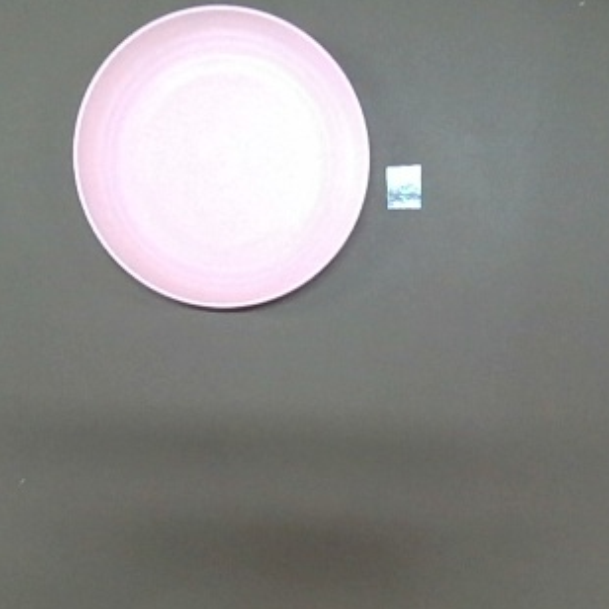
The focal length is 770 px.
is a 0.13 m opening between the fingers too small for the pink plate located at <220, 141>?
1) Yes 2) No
1) Yes
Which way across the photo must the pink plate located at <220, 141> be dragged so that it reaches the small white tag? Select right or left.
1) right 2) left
1) right
